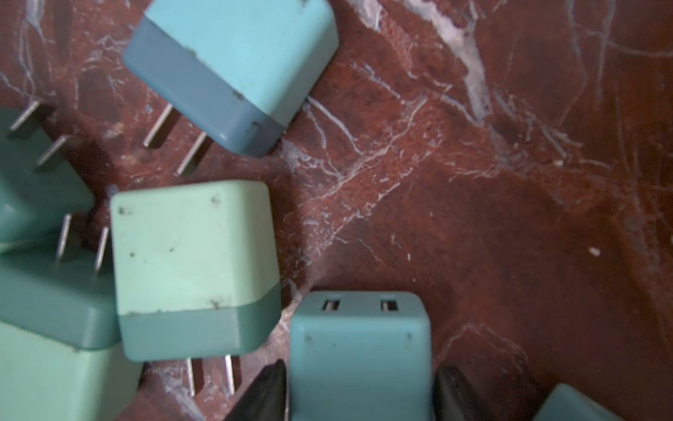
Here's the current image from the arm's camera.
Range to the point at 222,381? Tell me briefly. The depth of the point at 222,381 is 11.8 cm.
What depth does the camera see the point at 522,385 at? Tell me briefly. Along the camera's viewing axis, the point at 522,385 is 10.5 cm out.
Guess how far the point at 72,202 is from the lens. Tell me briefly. From the viewpoint of this photo, the point at 72,202 is 10.7 cm away.
